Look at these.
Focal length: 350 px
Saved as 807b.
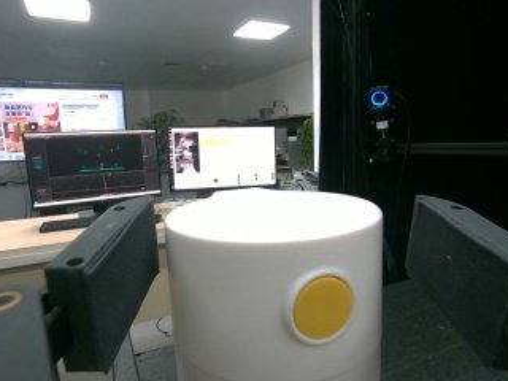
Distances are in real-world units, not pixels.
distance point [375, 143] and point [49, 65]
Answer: About 16.0 ft, straight-line.
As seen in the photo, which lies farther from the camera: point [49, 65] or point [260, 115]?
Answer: My answer is point [260, 115].
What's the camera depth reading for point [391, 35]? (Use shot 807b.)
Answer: Approximately 3.7 ft.
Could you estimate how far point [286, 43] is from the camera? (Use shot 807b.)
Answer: I'd estimate 14.8 ft.
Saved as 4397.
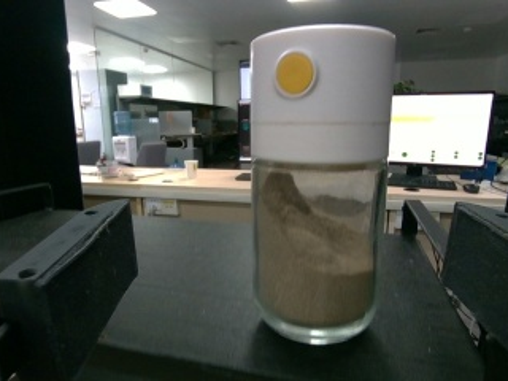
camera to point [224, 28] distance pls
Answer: 15.7 ft.
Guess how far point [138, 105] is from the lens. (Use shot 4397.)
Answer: I'd estimate 17.7 ft.
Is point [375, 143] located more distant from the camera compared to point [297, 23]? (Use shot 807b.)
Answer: nope
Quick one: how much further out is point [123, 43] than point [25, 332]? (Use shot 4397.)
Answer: Something like 16.8 ft.
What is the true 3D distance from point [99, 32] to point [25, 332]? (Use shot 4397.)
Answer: It comes to 19.1 ft.
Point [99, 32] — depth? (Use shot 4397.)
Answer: It's 16.2 ft away.
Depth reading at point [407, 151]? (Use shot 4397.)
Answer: Roughly 5.3 ft from the viewpoint.
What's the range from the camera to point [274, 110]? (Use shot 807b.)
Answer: Looks like 18.3 ft.
